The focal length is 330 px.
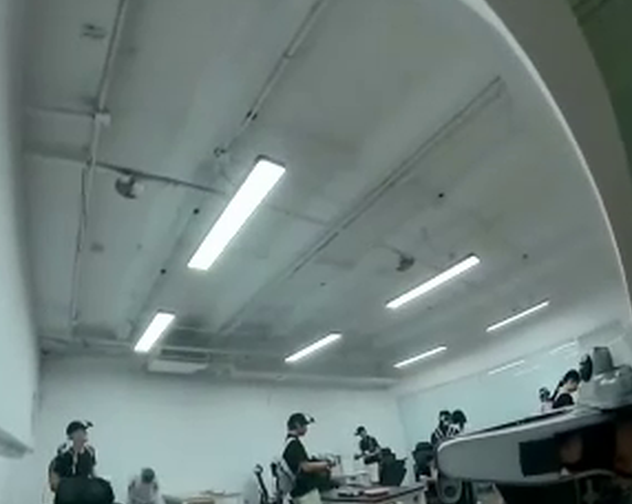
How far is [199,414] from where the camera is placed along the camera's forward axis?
5453 millimetres

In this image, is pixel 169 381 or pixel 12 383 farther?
pixel 169 381

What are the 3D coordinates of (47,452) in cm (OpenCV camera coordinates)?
(-413.8, 306.7, 347.1)

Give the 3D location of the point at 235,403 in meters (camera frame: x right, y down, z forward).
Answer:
(-1.456, 2.929, 5.981)

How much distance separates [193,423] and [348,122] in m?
5.355

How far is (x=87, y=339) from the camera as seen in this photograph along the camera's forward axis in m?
4.282

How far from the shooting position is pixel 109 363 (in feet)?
16.269

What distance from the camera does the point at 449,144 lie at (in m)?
3.502

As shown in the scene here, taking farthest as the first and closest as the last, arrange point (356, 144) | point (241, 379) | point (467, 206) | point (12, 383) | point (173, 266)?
point (241, 379)
point (467, 206)
point (173, 266)
point (356, 144)
point (12, 383)

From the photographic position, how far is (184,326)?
521.8 centimetres

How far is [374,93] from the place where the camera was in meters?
2.753

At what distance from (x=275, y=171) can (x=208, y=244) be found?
88.9cm

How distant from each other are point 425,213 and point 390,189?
0.969 meters

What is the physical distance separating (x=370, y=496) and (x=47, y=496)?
191.47 inches

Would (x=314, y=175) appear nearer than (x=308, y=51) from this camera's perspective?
No

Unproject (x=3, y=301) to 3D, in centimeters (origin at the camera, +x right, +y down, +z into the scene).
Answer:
(-196.2, 19.7, 152.8)

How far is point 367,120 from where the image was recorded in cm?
296.6

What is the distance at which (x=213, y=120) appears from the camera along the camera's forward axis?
2426mm

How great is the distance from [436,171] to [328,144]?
1.364m

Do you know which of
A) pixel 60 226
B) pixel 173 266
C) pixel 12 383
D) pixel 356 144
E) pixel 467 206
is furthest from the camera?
pixel 467 206

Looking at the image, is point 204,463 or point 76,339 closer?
point 76,339

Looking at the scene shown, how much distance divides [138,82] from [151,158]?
0.649 m

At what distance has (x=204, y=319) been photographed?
203.91 inches
